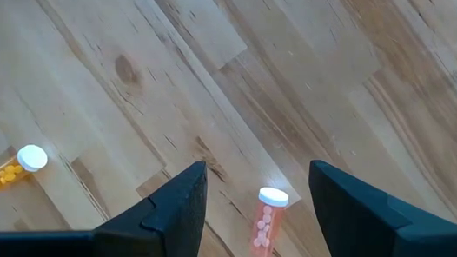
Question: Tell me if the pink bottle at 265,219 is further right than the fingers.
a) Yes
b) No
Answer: a

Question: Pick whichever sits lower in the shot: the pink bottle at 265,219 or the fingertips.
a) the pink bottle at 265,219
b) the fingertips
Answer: a

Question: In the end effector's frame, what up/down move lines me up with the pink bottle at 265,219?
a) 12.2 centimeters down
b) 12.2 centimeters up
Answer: a

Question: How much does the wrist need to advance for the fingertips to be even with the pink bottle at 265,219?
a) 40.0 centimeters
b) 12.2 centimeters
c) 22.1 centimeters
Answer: b

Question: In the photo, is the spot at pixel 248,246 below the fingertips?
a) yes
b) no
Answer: a

